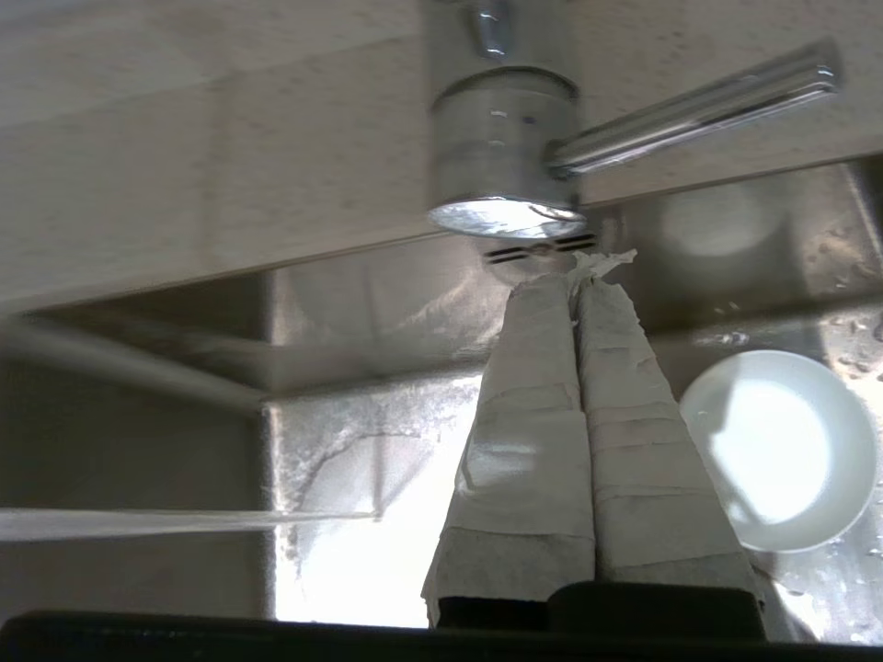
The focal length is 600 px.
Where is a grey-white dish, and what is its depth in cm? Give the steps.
Position in the image: (778, 451)
Endpoints: (746, 351), (832, 540)
Apparent size = √((832 - 746)² + (540 - 351)²) = 208 px
Real size ≈ 13.0 cm
Depth = focal length · real size / apparent size = 600 · 13.0 / 208 = 37.5 cm
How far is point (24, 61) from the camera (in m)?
0.248
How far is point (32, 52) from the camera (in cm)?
24.6
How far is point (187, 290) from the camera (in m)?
0.259
